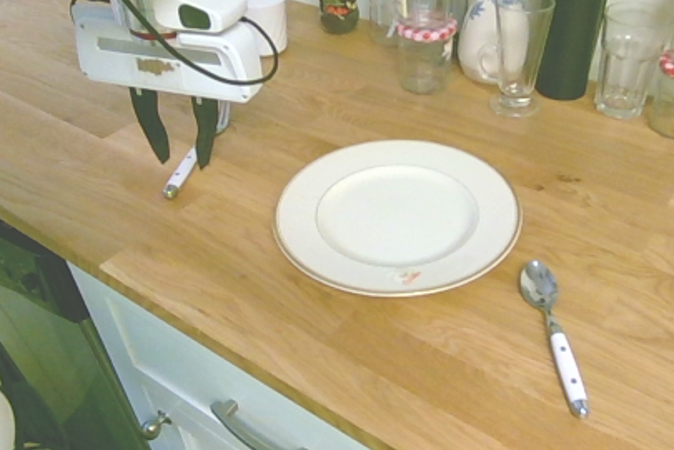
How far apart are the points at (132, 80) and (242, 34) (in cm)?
14.0
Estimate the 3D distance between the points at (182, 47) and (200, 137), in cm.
10.6
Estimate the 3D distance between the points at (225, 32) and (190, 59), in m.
0.054
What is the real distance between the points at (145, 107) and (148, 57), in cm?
6.7
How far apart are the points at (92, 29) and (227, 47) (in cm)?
15.5
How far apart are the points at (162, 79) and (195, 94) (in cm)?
3.8
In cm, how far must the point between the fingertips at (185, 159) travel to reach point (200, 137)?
5.2
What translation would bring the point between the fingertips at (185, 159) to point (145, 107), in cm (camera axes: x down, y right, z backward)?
-5.4, -3.0, 4.2
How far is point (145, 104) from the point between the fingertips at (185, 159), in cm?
7.8
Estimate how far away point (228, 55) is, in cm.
64.8
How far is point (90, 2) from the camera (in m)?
0.678
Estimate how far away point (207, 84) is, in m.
0.680
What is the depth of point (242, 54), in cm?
65.4
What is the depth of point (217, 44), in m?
0.642
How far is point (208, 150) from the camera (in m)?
0.739
